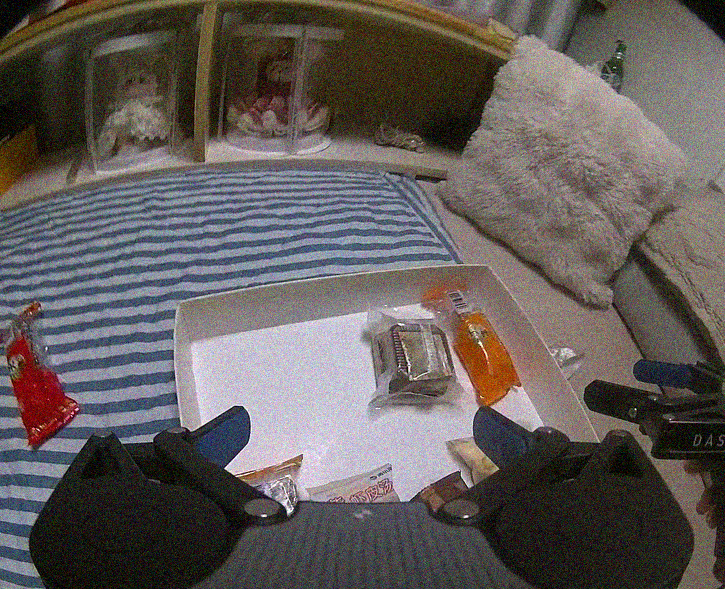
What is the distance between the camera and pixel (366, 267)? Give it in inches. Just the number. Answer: 15
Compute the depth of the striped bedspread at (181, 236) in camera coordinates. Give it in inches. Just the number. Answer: 13
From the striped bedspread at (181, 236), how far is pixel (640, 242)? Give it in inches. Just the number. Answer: 28
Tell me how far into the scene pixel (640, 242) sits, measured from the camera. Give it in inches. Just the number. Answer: 17
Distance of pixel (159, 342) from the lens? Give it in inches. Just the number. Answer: 10
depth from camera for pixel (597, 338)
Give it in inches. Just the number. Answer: 18
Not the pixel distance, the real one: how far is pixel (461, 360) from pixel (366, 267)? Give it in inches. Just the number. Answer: 6
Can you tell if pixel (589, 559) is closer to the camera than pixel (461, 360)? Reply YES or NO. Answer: YES
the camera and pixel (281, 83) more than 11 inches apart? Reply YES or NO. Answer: YES
